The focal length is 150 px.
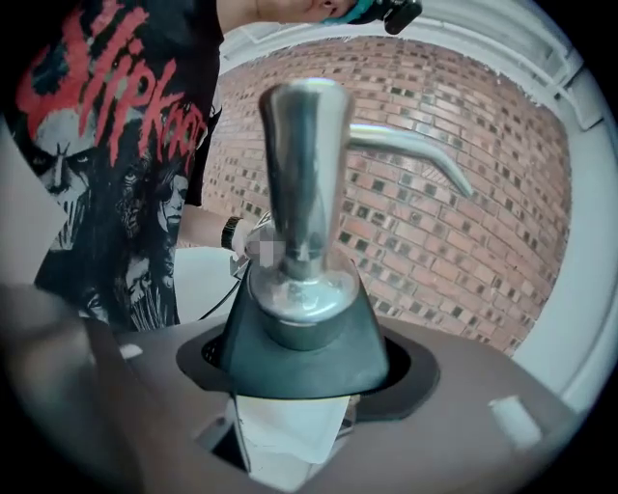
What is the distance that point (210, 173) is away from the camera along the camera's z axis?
98.7 cm

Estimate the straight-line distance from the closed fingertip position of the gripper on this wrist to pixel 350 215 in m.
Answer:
0.521

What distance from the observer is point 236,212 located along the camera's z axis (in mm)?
860

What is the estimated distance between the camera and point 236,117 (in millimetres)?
842

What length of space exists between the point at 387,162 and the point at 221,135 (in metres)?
1.231

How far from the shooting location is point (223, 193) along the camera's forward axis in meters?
0.914

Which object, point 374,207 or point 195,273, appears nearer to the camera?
point 374,207

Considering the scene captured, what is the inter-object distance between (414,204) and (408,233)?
11.0 cm

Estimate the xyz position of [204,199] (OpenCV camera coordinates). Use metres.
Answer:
(-0.861, -0.365, 1.045)

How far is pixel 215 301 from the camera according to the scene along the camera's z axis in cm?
52.6

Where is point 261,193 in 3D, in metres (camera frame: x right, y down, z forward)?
(-0.253, -0.272, 0.759)

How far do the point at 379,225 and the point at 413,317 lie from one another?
1.335ft

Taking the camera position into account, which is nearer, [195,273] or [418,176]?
[418,176]

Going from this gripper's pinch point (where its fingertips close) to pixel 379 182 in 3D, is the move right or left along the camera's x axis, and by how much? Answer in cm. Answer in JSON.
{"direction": "right", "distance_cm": 28.3}

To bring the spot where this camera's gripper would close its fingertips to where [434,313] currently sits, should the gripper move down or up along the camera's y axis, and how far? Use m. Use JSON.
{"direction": "down", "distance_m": 0.227}

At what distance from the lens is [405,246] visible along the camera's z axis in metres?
0.485

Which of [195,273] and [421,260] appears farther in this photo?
[195,273]

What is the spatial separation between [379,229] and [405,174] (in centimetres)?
23.4

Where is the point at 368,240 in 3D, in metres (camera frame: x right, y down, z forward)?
(0.238, -0.008, 0.544)

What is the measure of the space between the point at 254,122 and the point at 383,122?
78.1 cm

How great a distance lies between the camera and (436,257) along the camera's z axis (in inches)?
17.03

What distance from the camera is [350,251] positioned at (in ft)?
1.897

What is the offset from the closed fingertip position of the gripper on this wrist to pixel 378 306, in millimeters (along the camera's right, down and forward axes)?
(299, 210, 434)

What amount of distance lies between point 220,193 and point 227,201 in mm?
116

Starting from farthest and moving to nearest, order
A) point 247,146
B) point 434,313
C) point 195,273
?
point 247,146 > point 195,273 > point 434,313

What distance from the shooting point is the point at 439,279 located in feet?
1.410

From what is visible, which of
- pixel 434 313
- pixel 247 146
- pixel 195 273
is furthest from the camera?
pixel 247 146
